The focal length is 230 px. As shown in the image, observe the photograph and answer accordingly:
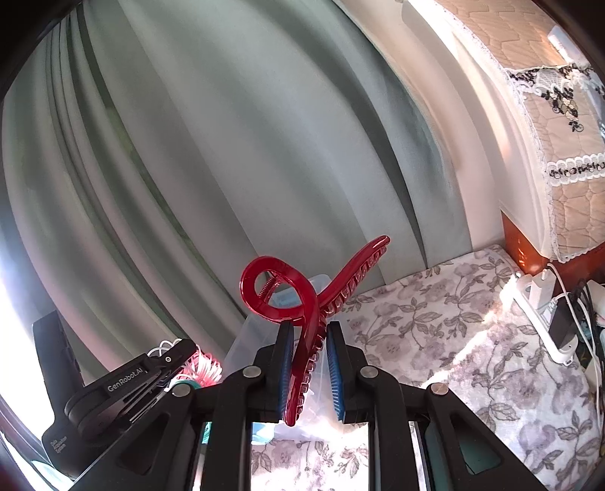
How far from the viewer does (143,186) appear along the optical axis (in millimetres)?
431

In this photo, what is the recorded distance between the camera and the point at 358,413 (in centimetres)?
6.6

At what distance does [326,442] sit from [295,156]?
20.96 inches

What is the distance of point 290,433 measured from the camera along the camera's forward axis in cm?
31.4

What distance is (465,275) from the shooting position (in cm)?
43.1

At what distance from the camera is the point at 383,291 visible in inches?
21.99

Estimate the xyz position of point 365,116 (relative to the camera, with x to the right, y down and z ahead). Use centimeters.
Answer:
(10.5, -26.9, 34.6)

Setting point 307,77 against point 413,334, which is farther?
point 413,334

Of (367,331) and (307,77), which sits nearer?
(307,77)

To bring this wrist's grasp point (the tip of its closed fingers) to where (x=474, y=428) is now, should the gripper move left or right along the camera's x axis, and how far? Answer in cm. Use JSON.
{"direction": "right", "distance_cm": 5.1}

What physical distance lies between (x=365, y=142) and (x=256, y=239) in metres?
0.317

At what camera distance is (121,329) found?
1.092ft

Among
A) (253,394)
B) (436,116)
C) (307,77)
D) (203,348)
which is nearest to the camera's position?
(253,394)

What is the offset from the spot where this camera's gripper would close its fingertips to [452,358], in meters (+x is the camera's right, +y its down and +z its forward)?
(0.243, 0.119, 0.182)

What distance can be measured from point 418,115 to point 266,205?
35.1 cm

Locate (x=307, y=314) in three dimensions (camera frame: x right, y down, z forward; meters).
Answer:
(0.000, 0.025, 0.116)

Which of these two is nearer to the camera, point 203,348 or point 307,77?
point 307,77

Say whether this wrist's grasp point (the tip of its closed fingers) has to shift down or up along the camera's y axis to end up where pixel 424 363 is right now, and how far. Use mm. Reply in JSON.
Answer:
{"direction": "down", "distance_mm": 134}

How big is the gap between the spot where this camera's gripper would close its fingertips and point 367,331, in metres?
0.403

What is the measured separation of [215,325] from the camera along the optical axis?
21.68 inches

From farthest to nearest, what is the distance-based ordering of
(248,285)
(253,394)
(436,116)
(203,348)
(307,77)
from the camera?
1. (203,348)
2. (436,116)
3. (307,77)
4. (248,285)
5. (253,394)

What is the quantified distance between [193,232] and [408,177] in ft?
1.641

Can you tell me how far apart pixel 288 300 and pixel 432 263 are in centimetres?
35.6

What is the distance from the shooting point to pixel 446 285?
1.474 ft

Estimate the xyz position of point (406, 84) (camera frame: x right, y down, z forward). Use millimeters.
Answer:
(157, -287, 258)

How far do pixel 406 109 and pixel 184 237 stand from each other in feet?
1.887

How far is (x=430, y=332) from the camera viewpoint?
38.4 cm
